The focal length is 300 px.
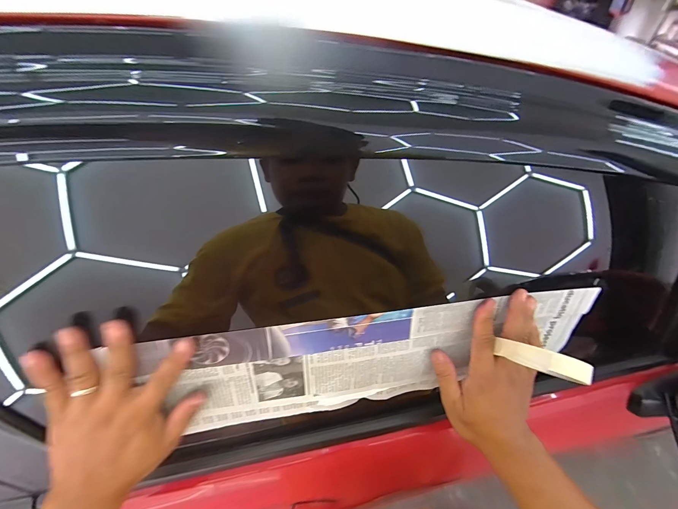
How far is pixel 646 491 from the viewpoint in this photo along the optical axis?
1027 millimetres

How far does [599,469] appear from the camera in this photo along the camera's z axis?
43.67 inches

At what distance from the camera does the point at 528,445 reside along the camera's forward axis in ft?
1.08

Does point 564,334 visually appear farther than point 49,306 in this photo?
No

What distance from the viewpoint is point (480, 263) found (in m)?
1.70

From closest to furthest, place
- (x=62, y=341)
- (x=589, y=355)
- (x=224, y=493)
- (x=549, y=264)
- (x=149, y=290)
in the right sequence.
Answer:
(x=62, y=341)
(x=224, y=493)
(x=589, y=355)
(x=149, y=290)
(x=549, y=264)

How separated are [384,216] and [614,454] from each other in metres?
1.24

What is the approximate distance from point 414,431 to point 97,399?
1.705 feet

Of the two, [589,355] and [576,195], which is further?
[576,195]

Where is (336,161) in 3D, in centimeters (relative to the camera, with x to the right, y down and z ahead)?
(-0.4, -17.3, 55.6)

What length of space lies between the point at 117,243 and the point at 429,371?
136.6 centimetres

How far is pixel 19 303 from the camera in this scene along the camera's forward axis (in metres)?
1.22

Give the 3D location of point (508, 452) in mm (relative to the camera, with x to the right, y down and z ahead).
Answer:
(182, 212, 323)

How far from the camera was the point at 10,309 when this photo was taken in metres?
1.20

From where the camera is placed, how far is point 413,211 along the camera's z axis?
1.63 metres

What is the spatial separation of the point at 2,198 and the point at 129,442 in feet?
4.80

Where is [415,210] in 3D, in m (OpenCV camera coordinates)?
(0.416, -0.238, 1.633)

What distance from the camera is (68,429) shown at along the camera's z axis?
0.895 ft

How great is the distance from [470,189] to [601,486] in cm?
133.9

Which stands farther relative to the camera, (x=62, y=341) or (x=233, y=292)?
(x=233, y=292)

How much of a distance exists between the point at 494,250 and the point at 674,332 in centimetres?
163.7

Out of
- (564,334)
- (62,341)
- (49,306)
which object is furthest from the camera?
(49,306)

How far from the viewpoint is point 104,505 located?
27.2 cm
